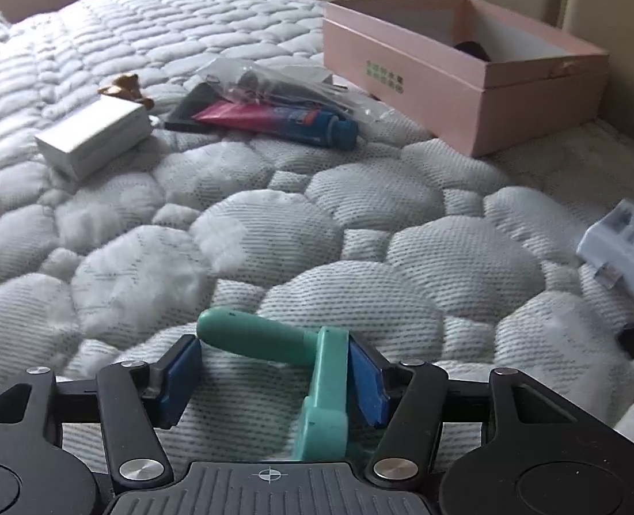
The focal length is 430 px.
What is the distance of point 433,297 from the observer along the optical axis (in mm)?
183

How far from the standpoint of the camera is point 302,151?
273 millimetres

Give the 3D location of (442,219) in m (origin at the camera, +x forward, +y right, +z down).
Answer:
(0.225, 0.068, -0.020)

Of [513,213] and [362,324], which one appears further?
[513,213]

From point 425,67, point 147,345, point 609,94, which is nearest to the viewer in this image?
point 147,345

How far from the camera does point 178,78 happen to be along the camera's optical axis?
1.256 ft

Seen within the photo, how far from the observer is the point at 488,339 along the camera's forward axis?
165 mm

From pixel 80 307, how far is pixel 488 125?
263 millimetres

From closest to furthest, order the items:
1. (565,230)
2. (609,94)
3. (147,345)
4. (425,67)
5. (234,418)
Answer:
(234,418) → (147,345) → (565,230) → (425,67) → (609,94)

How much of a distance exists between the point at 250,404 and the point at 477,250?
0.129 m

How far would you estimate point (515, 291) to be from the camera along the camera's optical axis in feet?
0.600

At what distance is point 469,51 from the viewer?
0.311m

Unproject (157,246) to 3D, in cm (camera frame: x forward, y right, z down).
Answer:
(20.5, -7.9, -0.5)

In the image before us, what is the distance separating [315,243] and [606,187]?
0.224m

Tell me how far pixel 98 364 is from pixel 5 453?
0.380 feet

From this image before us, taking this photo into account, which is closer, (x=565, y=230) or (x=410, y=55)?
(x=565, y=230)

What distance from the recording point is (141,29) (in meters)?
0.566

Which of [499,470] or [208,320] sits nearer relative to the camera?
[499,470]

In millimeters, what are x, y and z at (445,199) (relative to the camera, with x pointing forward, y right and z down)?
(242, 76, -33)

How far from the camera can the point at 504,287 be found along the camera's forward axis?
18.5cm

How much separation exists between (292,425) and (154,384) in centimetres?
6.0

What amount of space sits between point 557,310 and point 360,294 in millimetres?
90

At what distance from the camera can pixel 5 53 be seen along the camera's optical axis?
55.6 centimetres
